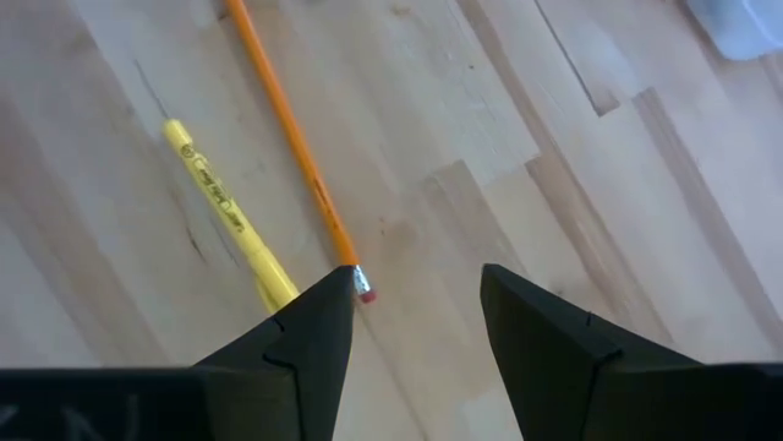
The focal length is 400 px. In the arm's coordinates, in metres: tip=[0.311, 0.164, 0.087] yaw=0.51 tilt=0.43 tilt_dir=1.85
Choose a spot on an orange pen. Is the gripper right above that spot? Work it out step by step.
Orange pen: pixel (267, 72)
Where the gripper would land: (390, 266)
Offset right in the picture: about -0.064 m
Offset up in the picture: about 0.097 m
Picture right, in the arm's axes = (cos(yaw), sin(yaw)) = (cos(0.51), sin(0.51)) = (0.873, 0.488)
Picture up, in the arm's axes = (-sin(yaw), cos(yaw)) = (-0.488, 0.873)
Move = offset right * picture right + offset up * picture up = -0.064 * (0.873, 0.488) + 0.097 * (-0.488, 0.873) = (-0.103, 0.053) m
Goal = tip + move = (0.311, 0.164) + (-0.103, 0.053) = (0.208, 0.217) m
Length of the move = sqrt((-0.103)^2 + 0.053^2) = 0.116 m
Lined up (within 0.02 m)? 0.116 >= 0.02, so no
